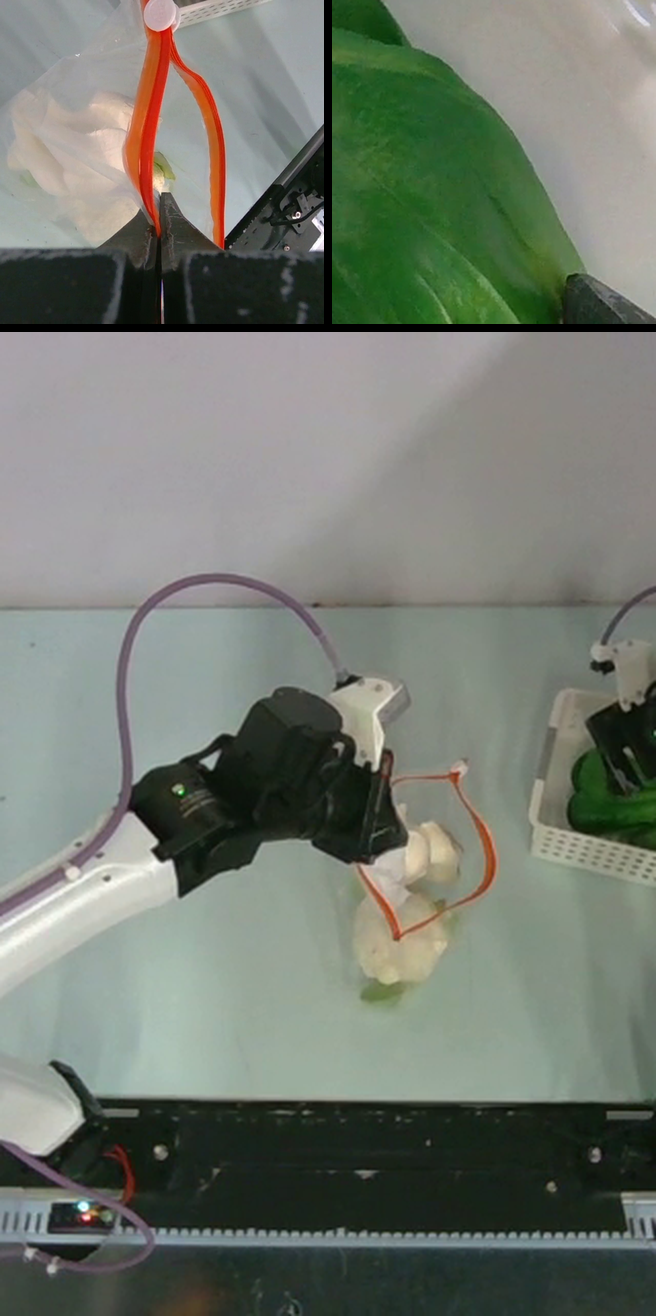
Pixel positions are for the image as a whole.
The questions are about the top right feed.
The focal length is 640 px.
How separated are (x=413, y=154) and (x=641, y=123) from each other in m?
0.078

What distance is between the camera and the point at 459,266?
0.126 meters

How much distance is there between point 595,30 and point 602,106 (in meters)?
0.020

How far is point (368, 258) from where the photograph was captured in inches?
4.90

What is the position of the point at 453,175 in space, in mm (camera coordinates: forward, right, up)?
(130, -8, -3)

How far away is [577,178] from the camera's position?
0.184 m

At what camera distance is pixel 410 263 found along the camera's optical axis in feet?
0.409

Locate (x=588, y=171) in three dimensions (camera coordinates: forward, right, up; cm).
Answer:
(18.4, 2.6, -0.3)

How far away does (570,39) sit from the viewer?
172 millimetres

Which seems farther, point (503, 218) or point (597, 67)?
point (597, 67)

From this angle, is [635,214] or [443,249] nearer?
[443,249]

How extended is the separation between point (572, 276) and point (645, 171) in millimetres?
57

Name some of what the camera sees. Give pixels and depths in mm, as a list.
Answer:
- green leaf (385,180): 127 mm

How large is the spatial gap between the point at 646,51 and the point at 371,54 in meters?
0.077

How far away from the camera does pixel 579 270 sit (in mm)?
151

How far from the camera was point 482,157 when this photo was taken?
0.134 m

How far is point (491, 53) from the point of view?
0.170 m

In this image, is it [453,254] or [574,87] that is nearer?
[453,254]
